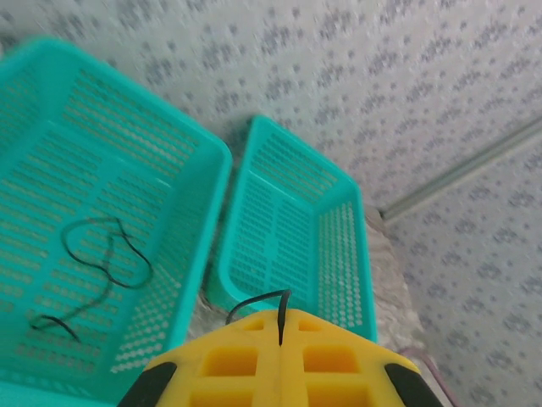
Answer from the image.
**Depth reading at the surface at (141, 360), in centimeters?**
30.1 cm.

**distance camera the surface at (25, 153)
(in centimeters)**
39.4 cm.

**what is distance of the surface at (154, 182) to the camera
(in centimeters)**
49.1 cm.

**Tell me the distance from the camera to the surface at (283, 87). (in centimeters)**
54.3 cm.

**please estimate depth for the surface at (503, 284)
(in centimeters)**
71.9 cm.

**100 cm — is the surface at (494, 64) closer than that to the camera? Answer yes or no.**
Yes.

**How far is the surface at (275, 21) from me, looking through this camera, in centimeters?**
44.8 cm.

